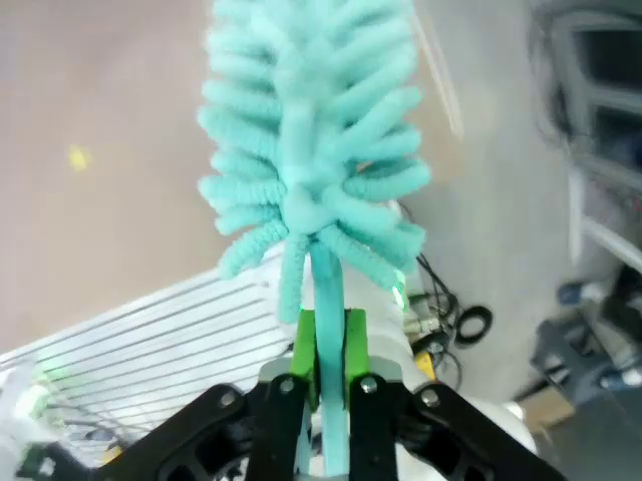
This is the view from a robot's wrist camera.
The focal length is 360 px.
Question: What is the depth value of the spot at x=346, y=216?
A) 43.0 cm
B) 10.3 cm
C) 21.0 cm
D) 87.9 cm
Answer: B

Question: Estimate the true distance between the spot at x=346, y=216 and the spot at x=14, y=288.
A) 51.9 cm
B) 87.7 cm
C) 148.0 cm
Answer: A

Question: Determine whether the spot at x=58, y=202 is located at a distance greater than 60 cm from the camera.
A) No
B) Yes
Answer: A

